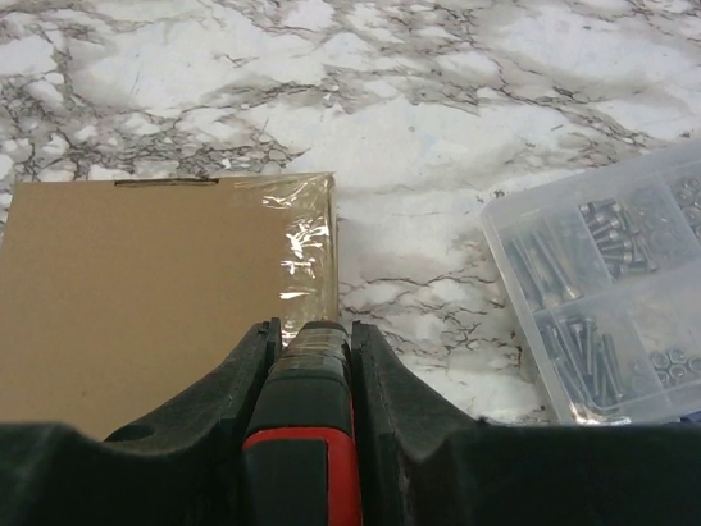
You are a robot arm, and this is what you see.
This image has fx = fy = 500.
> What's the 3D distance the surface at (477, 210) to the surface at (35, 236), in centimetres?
26.2 centimeters
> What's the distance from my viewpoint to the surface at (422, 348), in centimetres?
29.9 centimeters
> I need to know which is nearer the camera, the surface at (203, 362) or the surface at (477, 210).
The surface at (203, 362)
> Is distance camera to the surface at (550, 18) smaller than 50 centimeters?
Yes
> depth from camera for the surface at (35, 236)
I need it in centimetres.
27.1 centimeters
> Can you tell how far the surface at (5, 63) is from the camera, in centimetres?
39.2 centimeters
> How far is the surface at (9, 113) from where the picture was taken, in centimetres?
37.6 centimeters
